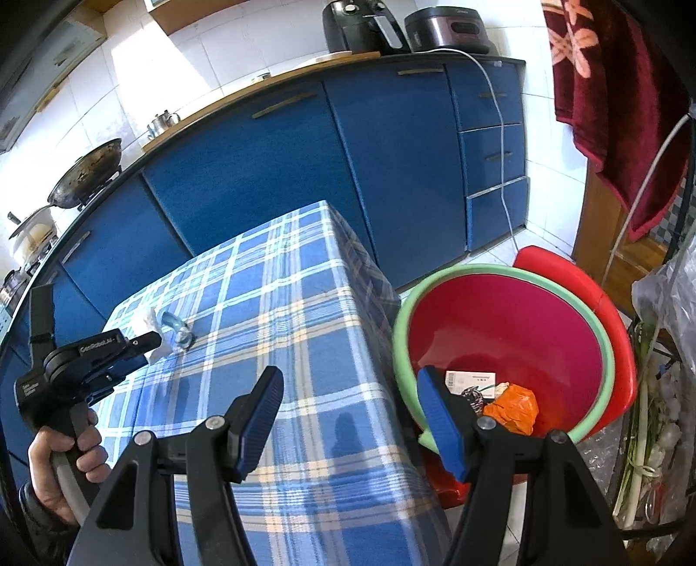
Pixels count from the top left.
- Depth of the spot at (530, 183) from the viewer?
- About 86.2 cm.
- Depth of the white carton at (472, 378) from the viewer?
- About 40.4 cm.
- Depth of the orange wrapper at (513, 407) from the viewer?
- About 31.8 cm.
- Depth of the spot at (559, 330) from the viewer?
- About 26.7 cm.
